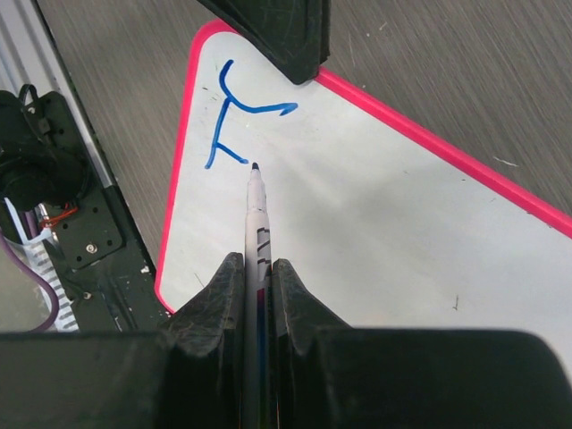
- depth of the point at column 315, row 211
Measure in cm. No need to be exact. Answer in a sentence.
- The point at column 315, row 211 has a depth from the camera of 22 centimeters.
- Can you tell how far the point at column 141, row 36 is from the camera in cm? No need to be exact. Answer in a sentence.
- Measured from the camera, the point at column 141, row 36 is 44 centimeters away.
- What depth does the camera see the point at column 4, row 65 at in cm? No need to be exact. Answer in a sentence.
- The camera sees the point at column 4, row 65 at a depth of 45 centimeters.
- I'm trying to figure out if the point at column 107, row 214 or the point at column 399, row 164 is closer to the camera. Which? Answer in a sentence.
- Between the point at column 399, row 164 and the point at column 107, row 214, the nearer to the camera turns out to be the point at column 399, row 164.
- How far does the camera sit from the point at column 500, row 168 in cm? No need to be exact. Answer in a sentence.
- The camera sees the point at column 500, row 168 at a depth of 39 centimeters.
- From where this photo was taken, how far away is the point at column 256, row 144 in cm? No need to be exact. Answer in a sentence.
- From where the picture was taken, the point at column 256, row 144 is about 21 centimeters away.
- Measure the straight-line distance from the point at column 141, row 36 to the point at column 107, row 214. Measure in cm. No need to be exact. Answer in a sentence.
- The direct distance between the point at column 141, row 36 and the point at column 107, row 214 works out to 21 centimeters.
